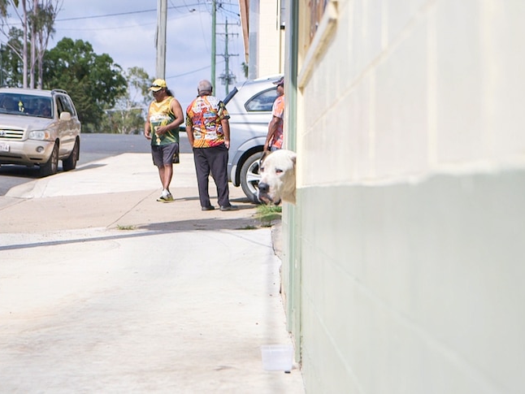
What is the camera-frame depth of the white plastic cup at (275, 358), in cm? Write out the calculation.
Edge pixels: (261, 358), (292, 358)
Real span parallel to the image plane ≈ 16.0 cm
Span in pixels = 292 - 261 = 31 px
Focal length ≈ 830 px
Distance from the camera = focal length · real span / span in pixels = 830 · 16.0 / 31 = 428.4 cm
